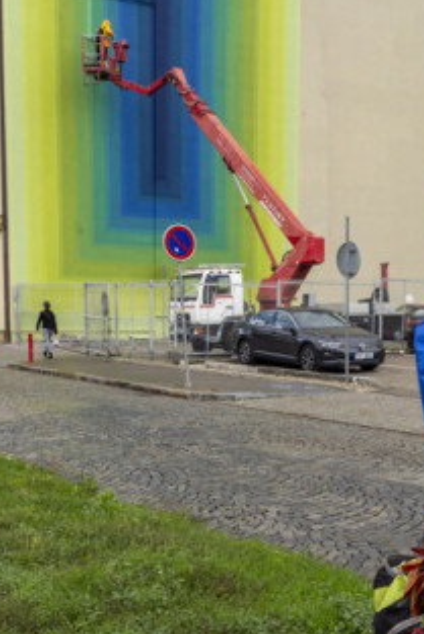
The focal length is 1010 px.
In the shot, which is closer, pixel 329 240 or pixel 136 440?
pixel 136 440

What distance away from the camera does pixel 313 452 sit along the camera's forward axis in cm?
1149

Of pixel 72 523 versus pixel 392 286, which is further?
pixel 392 286

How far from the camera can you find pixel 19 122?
33.0 meters

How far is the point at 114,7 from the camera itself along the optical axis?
3434 centimetres

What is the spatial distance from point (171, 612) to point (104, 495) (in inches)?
130

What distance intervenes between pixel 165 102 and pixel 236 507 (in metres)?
27.4

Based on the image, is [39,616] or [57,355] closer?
[39,616]

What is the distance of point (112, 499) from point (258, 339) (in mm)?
17157

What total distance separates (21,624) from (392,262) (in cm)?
3610

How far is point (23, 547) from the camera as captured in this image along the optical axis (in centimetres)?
652

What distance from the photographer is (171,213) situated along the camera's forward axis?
1356 inches

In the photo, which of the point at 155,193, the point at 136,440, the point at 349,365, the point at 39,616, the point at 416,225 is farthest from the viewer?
the point at 416,225

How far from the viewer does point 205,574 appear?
5722mm

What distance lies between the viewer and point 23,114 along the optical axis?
32.9m

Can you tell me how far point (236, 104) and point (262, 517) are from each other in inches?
1171

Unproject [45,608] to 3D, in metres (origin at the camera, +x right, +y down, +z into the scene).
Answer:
(-0.86, 1.50, 5.13)

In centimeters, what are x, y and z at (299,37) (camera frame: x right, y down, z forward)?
(318, -989, 3786)

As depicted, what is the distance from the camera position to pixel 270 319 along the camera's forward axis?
82.6 ft

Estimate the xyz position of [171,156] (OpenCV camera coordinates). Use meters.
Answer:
(-1.29, -5.17, 34.54)

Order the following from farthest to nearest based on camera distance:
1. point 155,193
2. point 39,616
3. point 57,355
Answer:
point 155,193, point 57,355, point 39,616

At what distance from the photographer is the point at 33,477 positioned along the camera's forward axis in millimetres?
9258

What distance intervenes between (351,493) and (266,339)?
15.9 m
